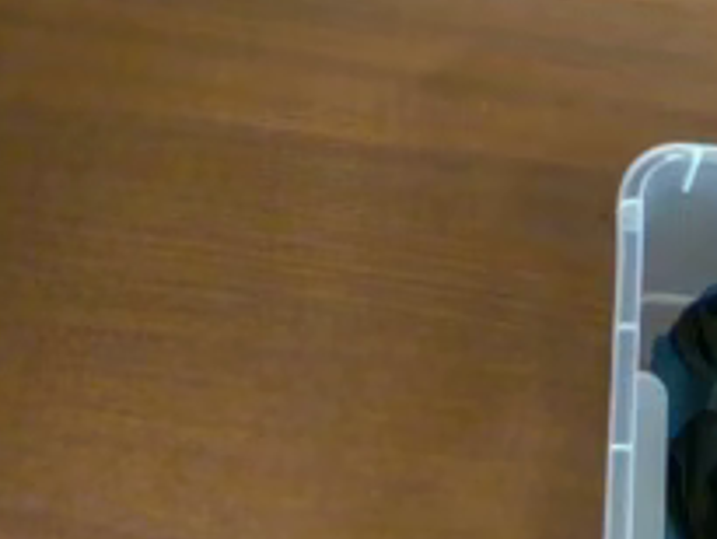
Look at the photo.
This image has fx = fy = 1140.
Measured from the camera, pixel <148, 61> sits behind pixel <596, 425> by 11 cm.
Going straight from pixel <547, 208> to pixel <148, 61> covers 25 cm.
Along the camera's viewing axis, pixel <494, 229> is 62 cm out.
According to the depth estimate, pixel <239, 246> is 63 cm from the camera.
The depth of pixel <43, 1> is 71 cm.
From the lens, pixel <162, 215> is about 64 cm away.
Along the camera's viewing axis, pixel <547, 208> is 63 cm out.
